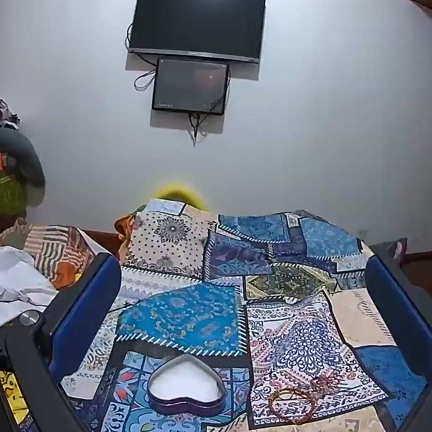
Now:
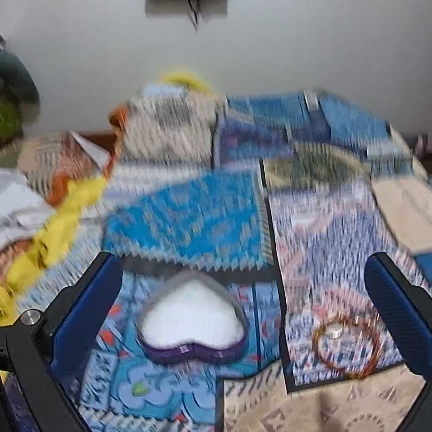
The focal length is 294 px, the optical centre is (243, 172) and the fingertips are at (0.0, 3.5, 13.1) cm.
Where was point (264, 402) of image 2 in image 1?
out of view
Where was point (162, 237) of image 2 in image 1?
[164, 331]
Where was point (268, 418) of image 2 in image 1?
out of view
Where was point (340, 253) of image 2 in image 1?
[295, 347]
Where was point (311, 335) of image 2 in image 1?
[268, 398]
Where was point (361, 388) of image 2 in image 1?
[299, 429]
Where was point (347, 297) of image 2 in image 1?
[296, 376]
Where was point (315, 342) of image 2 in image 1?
[270, 402]
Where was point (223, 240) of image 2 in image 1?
[210, 336]
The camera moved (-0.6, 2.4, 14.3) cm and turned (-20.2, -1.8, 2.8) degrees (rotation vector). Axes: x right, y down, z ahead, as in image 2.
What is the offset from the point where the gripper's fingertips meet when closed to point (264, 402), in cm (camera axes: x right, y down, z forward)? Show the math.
Match in image 1: out of view, so can't triangulate
Depth by eye: about 17.0 cm
Right of the camera: about 1.5 cm
Down from the camera: about 17.3 cm
Offset = (right, down, depth) - fingertips = (1.5, 17.3, 17.0) - (0.0, 3.5, 13.1) = (1.5, 13.8, 3.9) cm
Between the fingers? no
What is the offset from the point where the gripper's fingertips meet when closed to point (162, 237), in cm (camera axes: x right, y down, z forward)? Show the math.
Match in image 1: (164, 331)
Lens distortion: too large to triangulate
Depth by eye: about 35.6 cm
Right of the camera: about -10.2 cm
Down from the camera: about 8.3 cm
Offset = (right, down, depth) - fingertips = (-10.2, 8.3, 35.6) - (0.0, 3.5, 13.1) = (-10.2, 4.8, 22.5) cm
Between the fingers? no
